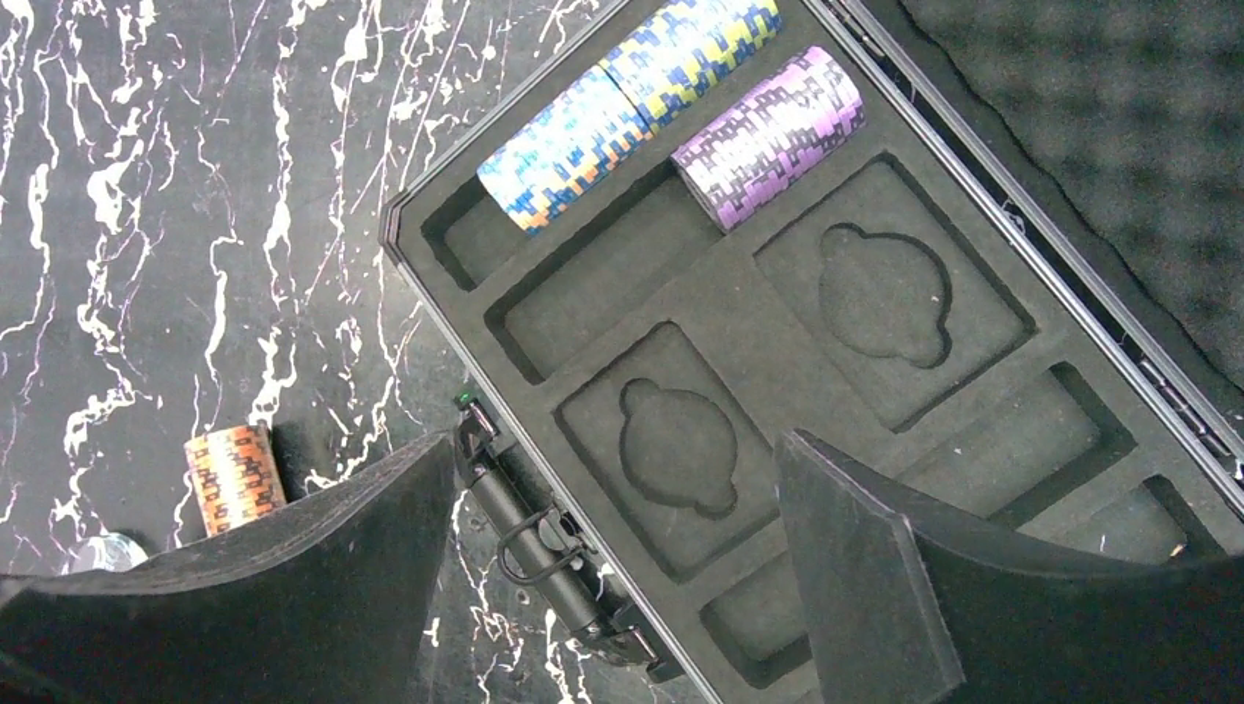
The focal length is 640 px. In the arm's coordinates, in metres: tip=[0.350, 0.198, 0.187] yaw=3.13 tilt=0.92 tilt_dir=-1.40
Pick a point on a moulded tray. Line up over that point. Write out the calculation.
Moulded tray: pixel (880, 426)
Going straight down, the gripper lands at: (687, 407)
Gap right in the picture ≈ 0.077 m
Gap up in the picture ≈ -0.006 m
Picture right, in the arm's axes = (cos(yaw), sin(yaw)) = (cos(3.13), sin(3.13)) = (-1.000, 0.012)
Picture up, in the arm's axes = (-sin(yaw), cos(yaw)) = (-0.012, -1.000)
Move = gap right × picture right + gap up × picture up = 0.077 × (-1.000, 0.012) + (-0.006) × (-0.012, -1.000) = (-0.077, 0.007) m
Target = tip + move = (0.350, 0.198) + (-0.077, 0.007) = (0.273, 0.205) m
Length of the move = √((-0.077)² + 0.007²) = 0.077 m
Lined up already (within 0.02 m)? 0.077 ≥ 0.02, so no
